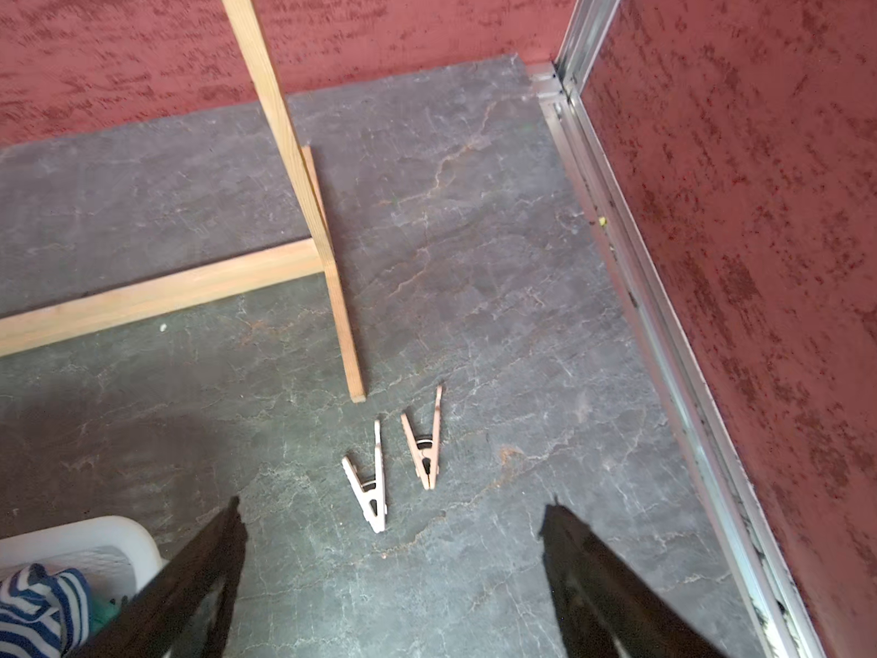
approach-axis distance from fingertips to the white clothespin near (367,490) (cm): 15
sideways alignment to the white clothespin near (367,490) (cm): 2 left
